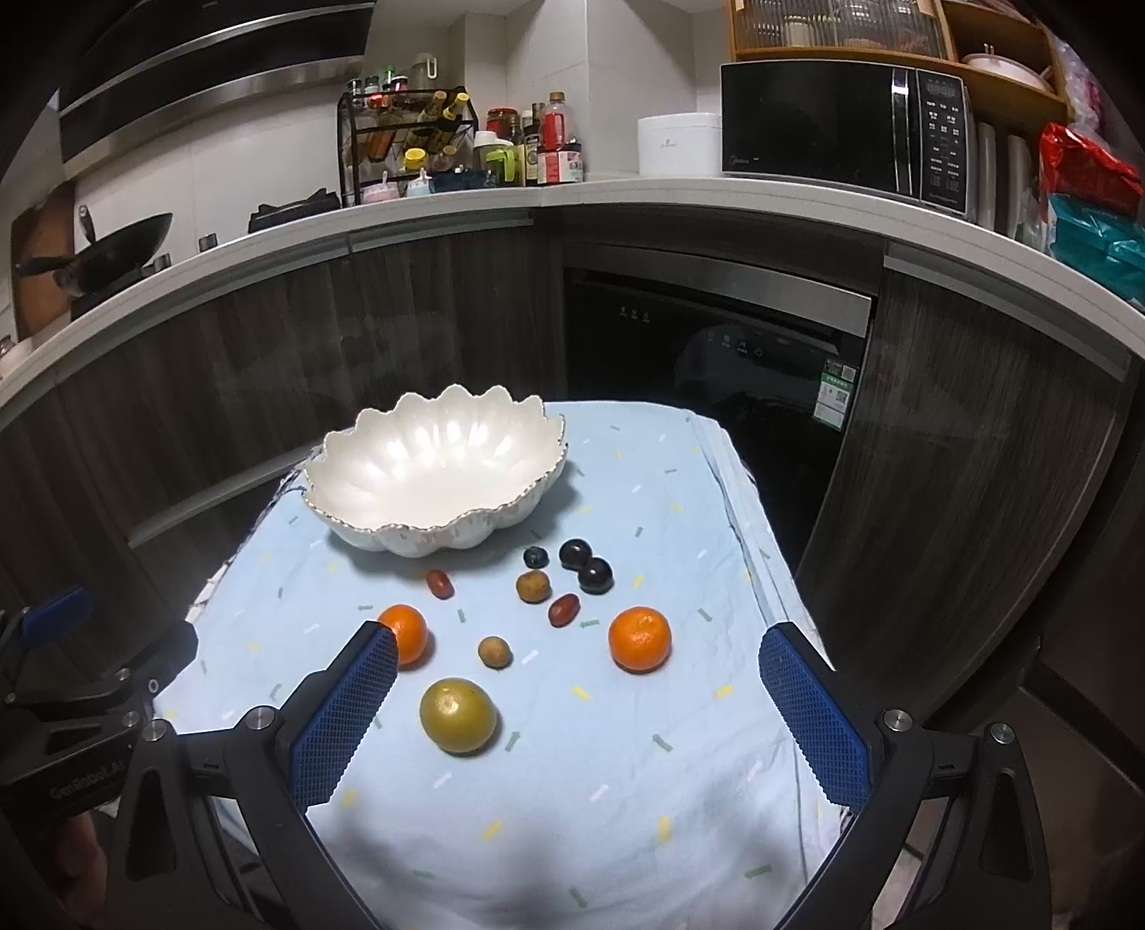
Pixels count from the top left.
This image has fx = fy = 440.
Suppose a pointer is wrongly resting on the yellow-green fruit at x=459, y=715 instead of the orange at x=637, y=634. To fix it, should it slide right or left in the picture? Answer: right
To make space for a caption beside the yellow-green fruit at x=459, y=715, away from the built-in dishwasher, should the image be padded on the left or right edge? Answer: left
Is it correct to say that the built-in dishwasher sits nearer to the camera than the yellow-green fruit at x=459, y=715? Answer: no
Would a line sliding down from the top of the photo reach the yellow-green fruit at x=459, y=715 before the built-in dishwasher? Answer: no
